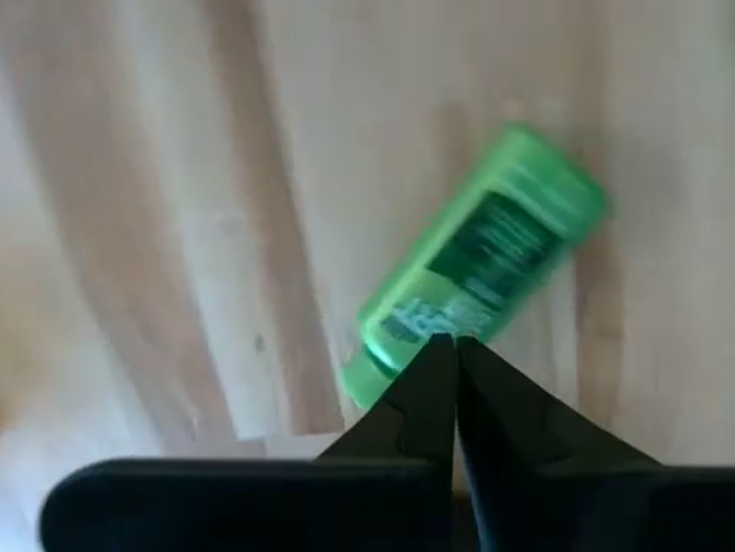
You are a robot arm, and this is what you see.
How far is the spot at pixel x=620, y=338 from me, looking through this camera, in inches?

6.5 in

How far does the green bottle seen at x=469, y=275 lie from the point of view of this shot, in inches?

5.5 in

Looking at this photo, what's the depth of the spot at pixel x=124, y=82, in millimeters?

162 mm

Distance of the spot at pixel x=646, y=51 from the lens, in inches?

5.4 in

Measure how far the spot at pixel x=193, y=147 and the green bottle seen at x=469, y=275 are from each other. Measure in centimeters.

9.8 cm

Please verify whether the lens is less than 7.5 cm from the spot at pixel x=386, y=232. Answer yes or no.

no

